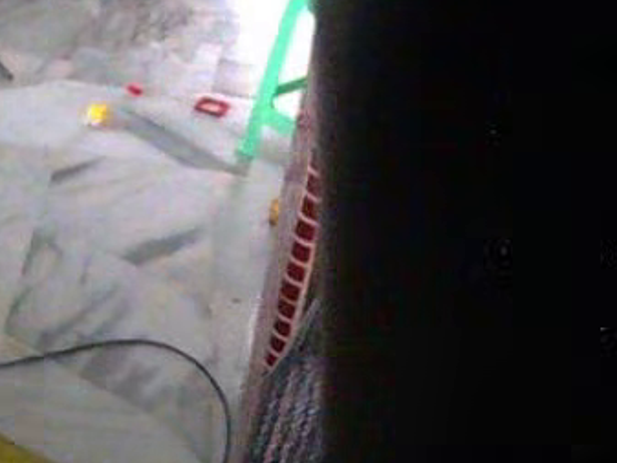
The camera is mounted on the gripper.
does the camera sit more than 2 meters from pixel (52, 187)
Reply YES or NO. NO
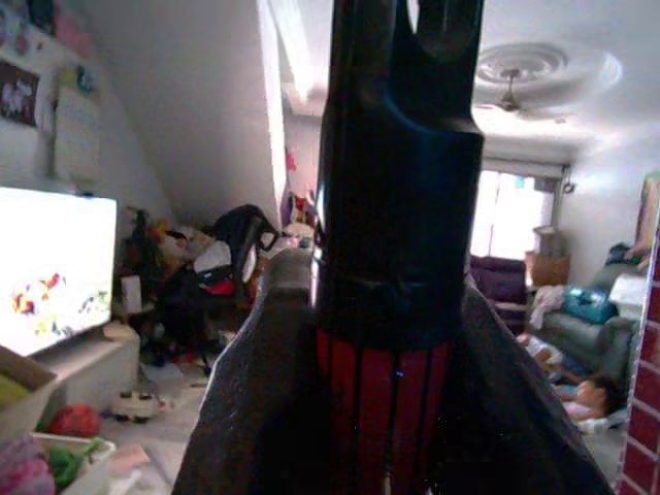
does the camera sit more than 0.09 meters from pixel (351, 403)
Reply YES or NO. NO
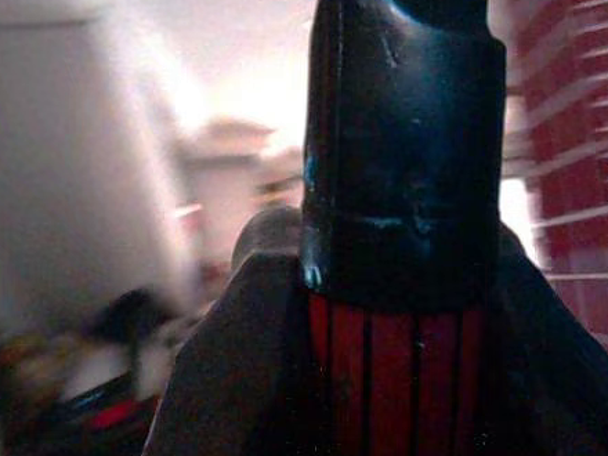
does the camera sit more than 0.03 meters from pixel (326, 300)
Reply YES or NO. YES
